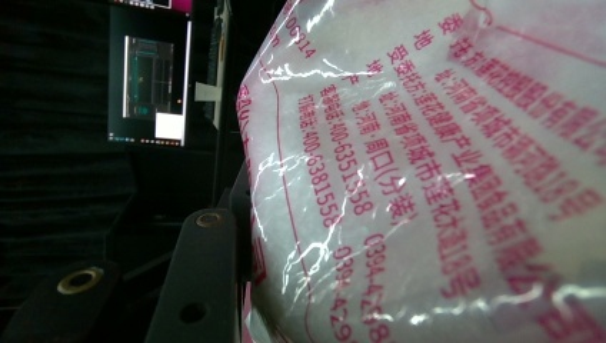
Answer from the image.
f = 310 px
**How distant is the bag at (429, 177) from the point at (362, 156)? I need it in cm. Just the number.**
1.7

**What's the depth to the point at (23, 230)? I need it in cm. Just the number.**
275.9

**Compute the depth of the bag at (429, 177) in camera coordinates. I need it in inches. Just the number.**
2.8

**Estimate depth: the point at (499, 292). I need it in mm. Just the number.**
56

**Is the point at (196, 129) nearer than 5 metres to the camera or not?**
yes

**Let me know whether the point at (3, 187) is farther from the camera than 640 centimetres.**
no

